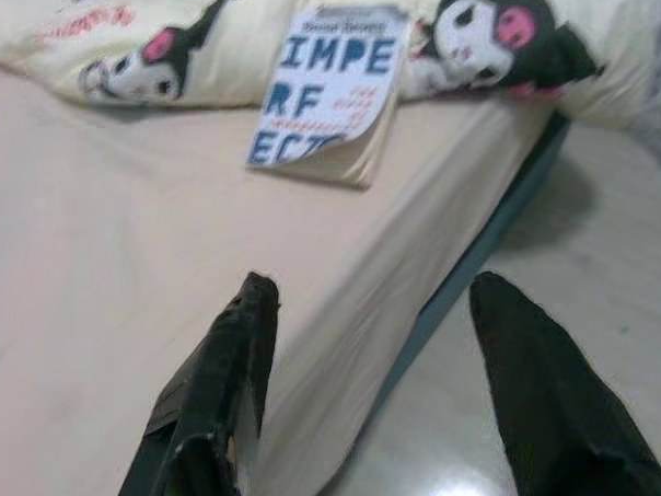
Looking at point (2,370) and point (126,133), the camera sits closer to point (2,370).
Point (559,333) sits 8.1 cm from the camera.
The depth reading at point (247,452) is 7.7 cm.
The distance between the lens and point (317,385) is 42.2 cm.
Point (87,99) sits 59.9 cm from the camera.
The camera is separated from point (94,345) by 42.4 cm.
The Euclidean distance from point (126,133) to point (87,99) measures 8.2 cm.
